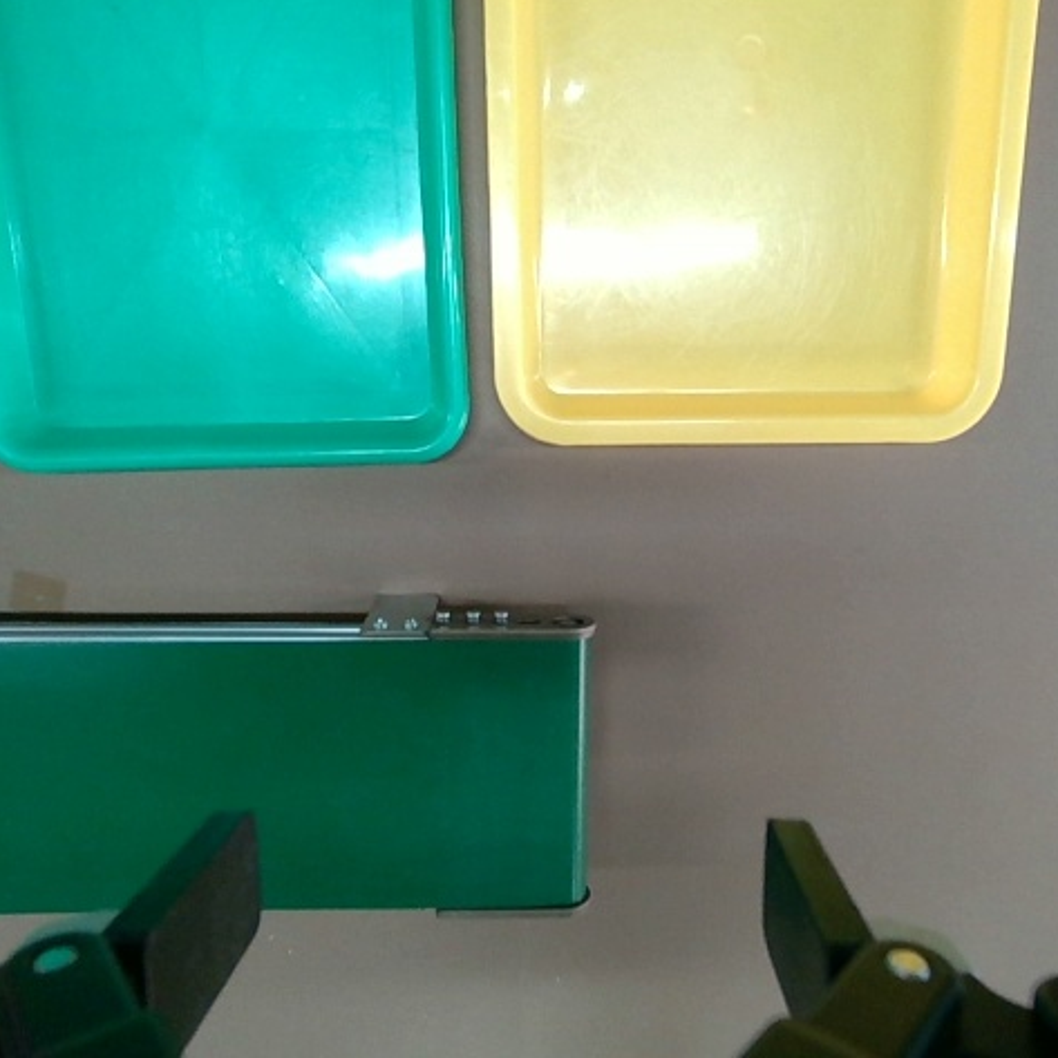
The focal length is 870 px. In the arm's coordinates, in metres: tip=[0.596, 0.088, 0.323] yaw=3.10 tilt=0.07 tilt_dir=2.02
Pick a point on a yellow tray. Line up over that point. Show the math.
Yellow tray: at (757, 180)
Going straight down, the gripper lands at: (531, 530)
Offset right in the picture ≈ 0.121 m
Offset up in the picture ≈ 0.185 m
Picture right, in the arm's axes = (cos(yaw), sin(yaw)) = (cos(3.10), sin(3.10)) = (-0.999, 0.042)
Picture up, in the arm's axes = (-sin(yaw), cos(yaw)) = (-0.042, -0.999)
Move = offset right × picture right + offset up × picture up = 0.121 × (-0.999, 0.042) + 0.185 × (-0.042, -0.999) = (-0.129, -0.180) m
New position = tip + move = (0.596, 0.088) + (-0.129, -0.180) = (0.467, -0.092) m
Distance to move = √((-0.129)² + (-0.180)²) = 0.221 m
Lined up to begin with (within 0.02 m)? 0.221 ≥ 0.02, so no
